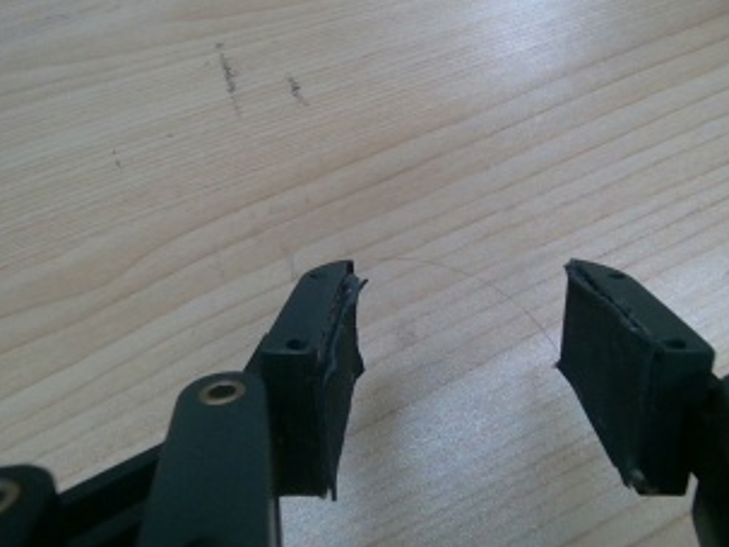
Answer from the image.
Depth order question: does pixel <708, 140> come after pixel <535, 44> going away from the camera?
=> No.
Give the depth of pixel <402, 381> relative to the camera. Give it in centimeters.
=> ~12.7 centimeters.
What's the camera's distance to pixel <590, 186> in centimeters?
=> ~14.7 centimeters.
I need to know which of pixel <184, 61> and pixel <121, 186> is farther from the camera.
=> Pixel <184, 61>.
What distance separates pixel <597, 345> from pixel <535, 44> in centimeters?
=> ~13.5 centimeters.
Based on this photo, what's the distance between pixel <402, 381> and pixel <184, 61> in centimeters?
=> ~15.0 centimeters.
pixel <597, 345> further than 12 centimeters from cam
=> No.
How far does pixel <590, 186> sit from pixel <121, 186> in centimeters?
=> ~14.6 centimeters.
